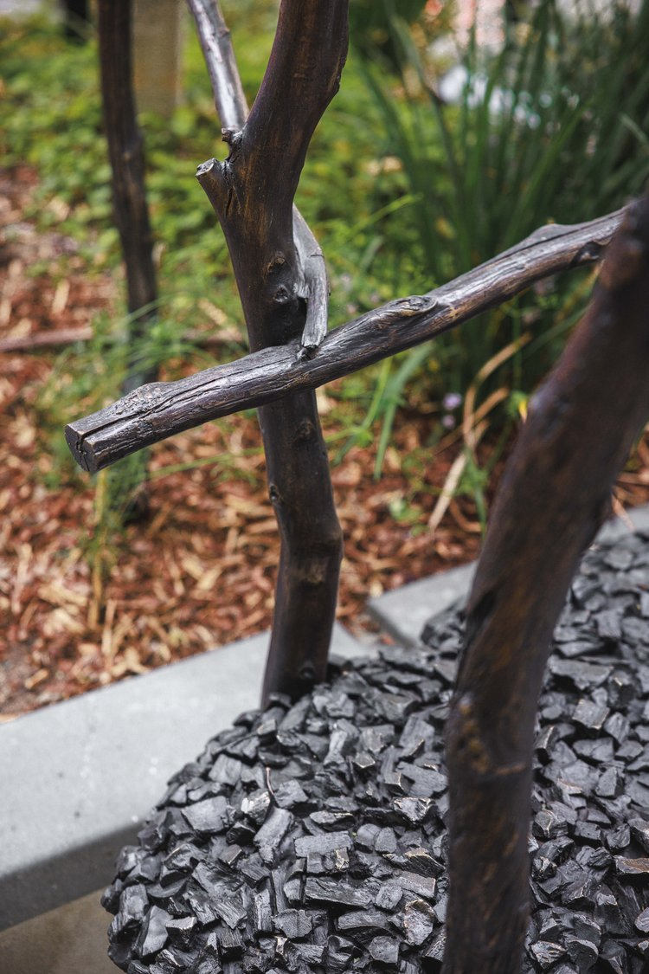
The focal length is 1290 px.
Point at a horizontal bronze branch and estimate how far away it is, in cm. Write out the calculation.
Location: (337, 347)
Edges: (73, 452), (622, 215)
Size in the image = √((622 − 73)² + (452 − 215)²) = 598 px
True size ≈ 49.3 cm
Distance = focal length × true size ÷ size in the image = 1290 × 49.3 ÷ 598 = 106.3 cm
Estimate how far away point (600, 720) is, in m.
1.258
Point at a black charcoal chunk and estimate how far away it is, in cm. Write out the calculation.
Location: (335, 893)
Edges: (305, 887), (370, 899)
Size in the image = √((370 − 305)² + (899 − 887)²) = 66 px
True size ≈ 5.8 cm
Distance = focal length × true size ÷ size in the image = 1290 × 5.8 ÷ 66 = 113.4 cm
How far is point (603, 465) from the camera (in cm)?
83.7
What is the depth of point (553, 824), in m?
1.160
